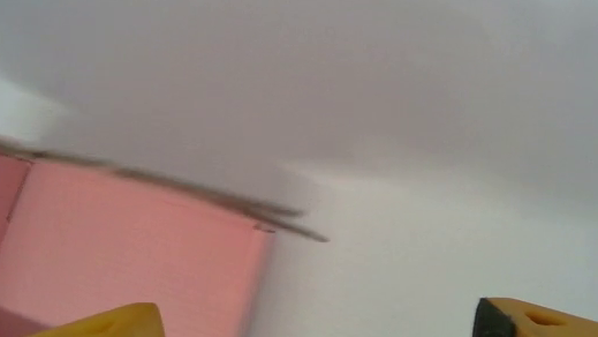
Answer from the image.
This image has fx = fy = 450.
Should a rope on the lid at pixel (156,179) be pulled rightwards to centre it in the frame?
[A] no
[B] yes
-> [B] yes
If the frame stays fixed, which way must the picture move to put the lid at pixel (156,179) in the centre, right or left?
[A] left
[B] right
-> [B] right
